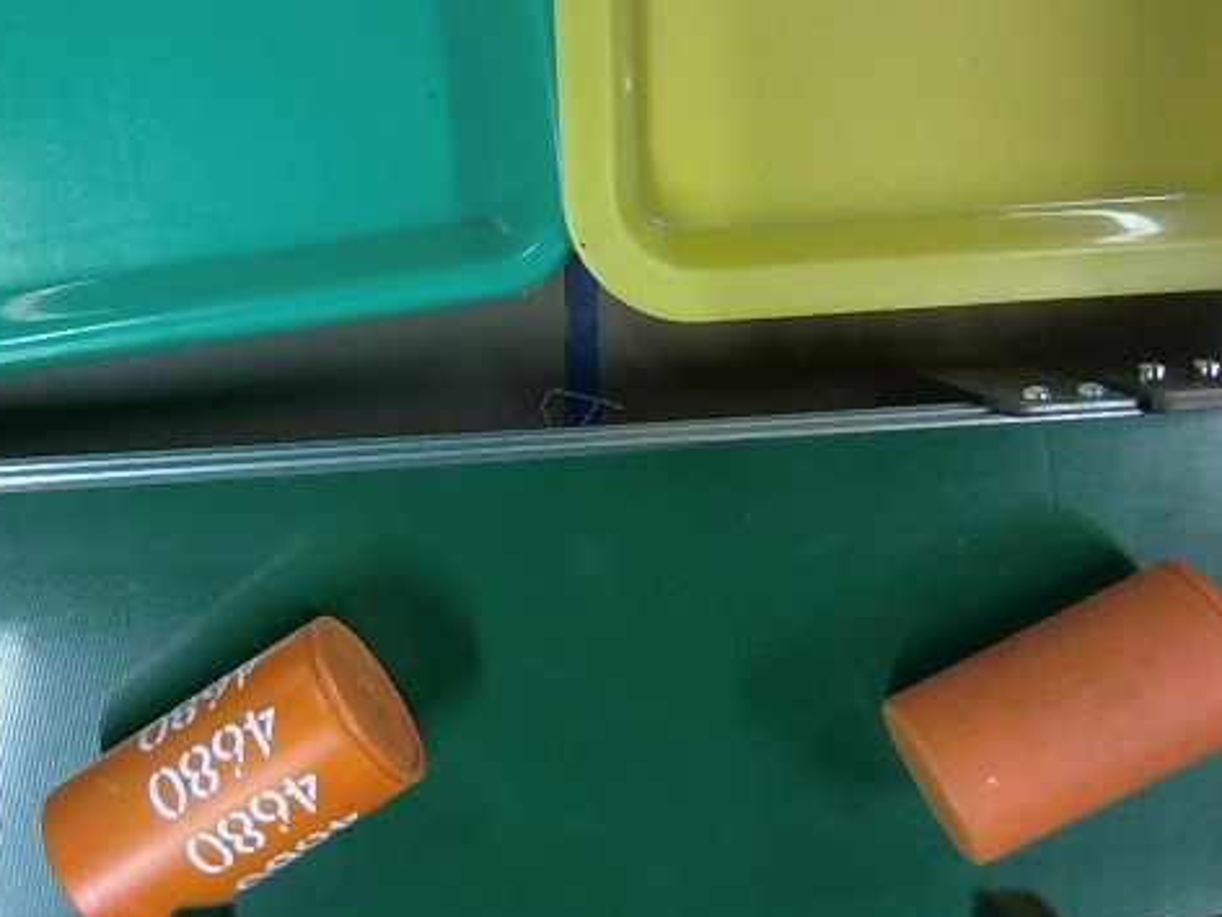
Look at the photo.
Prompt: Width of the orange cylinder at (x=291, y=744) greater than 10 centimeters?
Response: no

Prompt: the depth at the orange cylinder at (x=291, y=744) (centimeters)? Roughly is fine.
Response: 27

